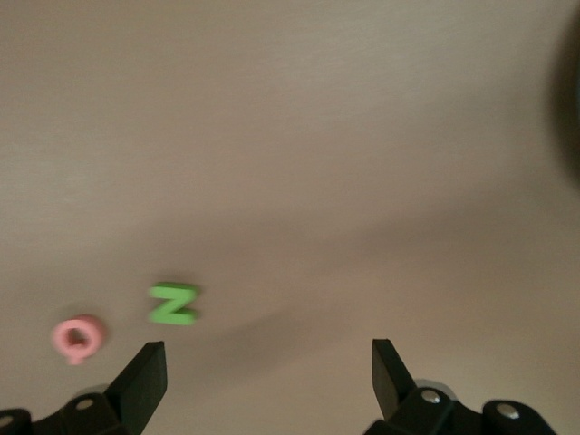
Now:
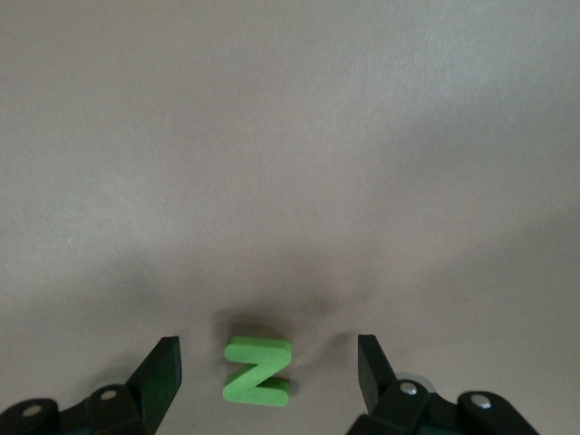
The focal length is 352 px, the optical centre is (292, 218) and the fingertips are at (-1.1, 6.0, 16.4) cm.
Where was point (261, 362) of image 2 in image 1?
[176, 298]
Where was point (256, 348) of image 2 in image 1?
[173, 289]
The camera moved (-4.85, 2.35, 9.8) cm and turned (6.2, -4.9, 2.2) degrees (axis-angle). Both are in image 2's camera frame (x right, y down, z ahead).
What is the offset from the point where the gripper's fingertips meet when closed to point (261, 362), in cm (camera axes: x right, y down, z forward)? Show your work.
In image 1: (176, 298)
Lens distortion: small
Without the rotation = (176, 298) rotated by (-6.2, 4.9, -2.2) degrees = (209, 341)
Shift in x = 209 - 261 = -52 px
Pixels from centre = 209 - 292 = -83 px
Depth = (focal length × move right - pixels from centre × move ahead) / shift = (352 × (-4.85) - (-83) × 9.8) / (-52) = (-1707.2 - (-813.4)) / (-52) = -893.8 / (-52) = 17.2 cm
Right of the camera = (x - centre x) × depth / focal length = (261 - 292) × 17.2 / 352 = -1.5 cm
Down from the camera = (y - centre y) × depth / focal length = (362 - 218) × 17.2 / 352 = 7.0 cm
From the fingertips = (right, down, depth) - fingertips = (-1.5, 7.0, 17.2) - (-1.1, 6.0, 16.4) = (-0.4, 1.0, 0.8) cm
Between the fingers? maybe
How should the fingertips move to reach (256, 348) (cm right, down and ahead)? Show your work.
In image 1: (173, 289)
Lens distortion: small
Without the rotation = (173, 289) rotated by (-6.2, 4.9, -2.2) degrees = (206, 331)
Shift in x = 206 - 256 = -50 px
Pixels from centre = 206 - 292 = -86 px
Depth = (focal length × move right - pixels from centre × move ahead) / shift = (352 × (-4.85) - (-86) × 9.8) / (-50) = (-1707.2 - (-842.8)) / (-50) = -864.4 / (-50) = 17.3 cm
Right of the camera = (x - centre x) × depth / focal length = (256 - 292) × 17.3 / 352 = -1.8 cm
Down from the camera = (y - centre y) × depth / focal length = (348 - 218) × 17.3 / 352 = 6.4 cm
From the fingertips = (right, down, depth) - fingertips = (-1.8, 6.4, 17.3) - (-1.1, 6.0, 16.4) = (-0.7, 0.4, 0.9) cm
Between the fingers? maybe
